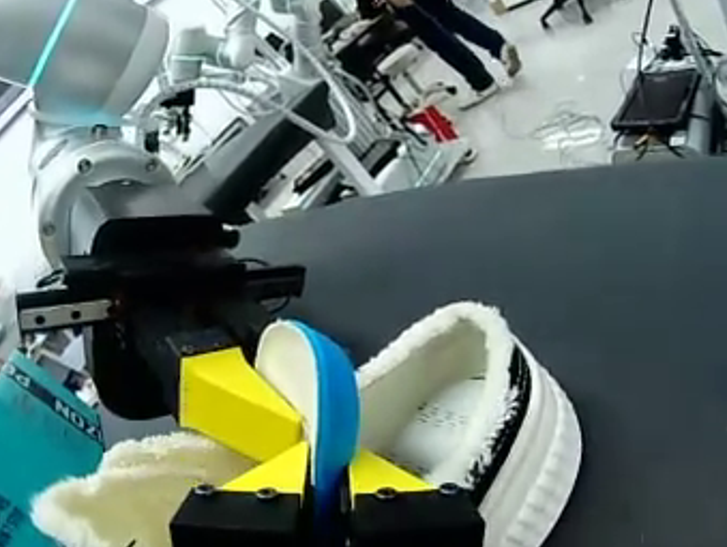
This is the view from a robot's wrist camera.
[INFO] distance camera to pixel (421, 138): 184.5 cm
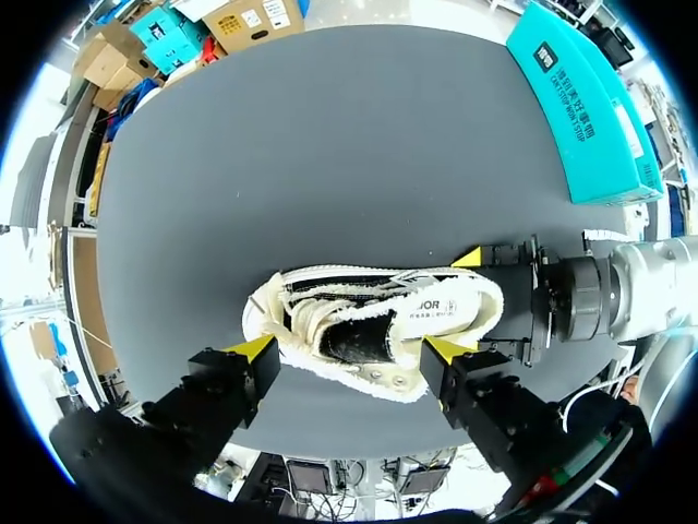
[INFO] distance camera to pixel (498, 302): 18.5 cm
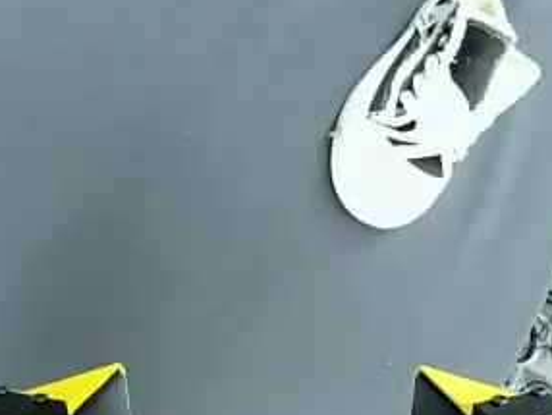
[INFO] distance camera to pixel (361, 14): 34.2 cm
